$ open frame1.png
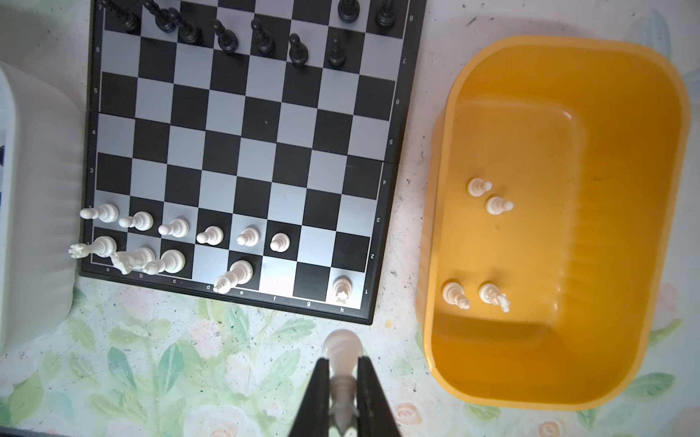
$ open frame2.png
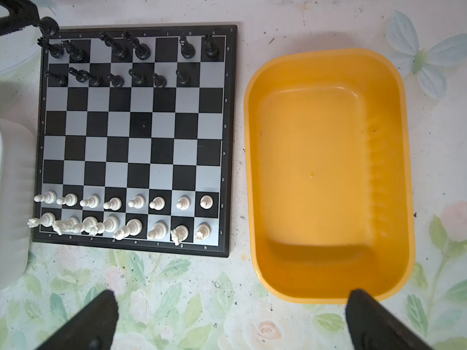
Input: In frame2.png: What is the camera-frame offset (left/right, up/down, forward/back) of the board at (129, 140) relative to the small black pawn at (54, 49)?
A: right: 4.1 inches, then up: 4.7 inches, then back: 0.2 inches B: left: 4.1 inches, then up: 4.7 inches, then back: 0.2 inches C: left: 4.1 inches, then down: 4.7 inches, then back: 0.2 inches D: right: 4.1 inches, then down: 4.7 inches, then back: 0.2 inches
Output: D
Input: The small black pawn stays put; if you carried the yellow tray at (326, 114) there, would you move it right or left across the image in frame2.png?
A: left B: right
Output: A
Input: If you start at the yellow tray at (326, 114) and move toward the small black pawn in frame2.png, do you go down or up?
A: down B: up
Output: B
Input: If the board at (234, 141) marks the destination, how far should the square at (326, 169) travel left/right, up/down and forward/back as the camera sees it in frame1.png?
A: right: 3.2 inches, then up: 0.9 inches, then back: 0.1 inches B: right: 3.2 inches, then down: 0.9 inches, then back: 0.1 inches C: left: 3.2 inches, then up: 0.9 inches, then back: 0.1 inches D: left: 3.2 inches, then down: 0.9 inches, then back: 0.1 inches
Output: C
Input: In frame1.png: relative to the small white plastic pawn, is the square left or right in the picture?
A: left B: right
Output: A
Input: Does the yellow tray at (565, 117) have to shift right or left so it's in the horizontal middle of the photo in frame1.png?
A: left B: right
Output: A
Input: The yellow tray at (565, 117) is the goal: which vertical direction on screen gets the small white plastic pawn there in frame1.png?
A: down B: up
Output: B
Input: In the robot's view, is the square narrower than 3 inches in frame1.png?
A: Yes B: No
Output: A
